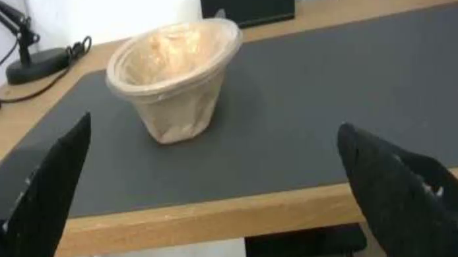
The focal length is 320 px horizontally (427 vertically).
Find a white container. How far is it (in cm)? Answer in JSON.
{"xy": [169, 104], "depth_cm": 30.6}
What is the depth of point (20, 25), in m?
0.715
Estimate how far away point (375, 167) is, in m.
0.101
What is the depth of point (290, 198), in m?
0.257
